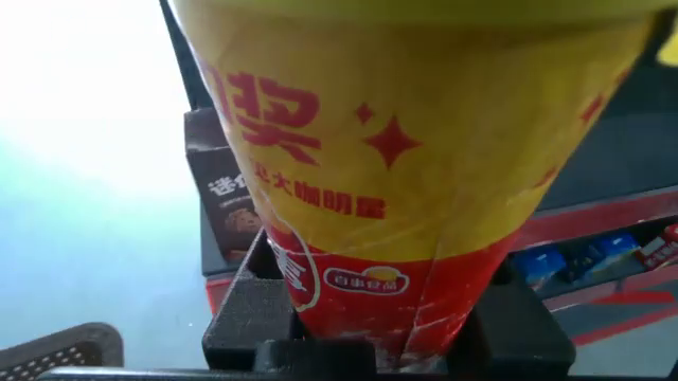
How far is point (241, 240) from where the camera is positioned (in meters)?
0.30
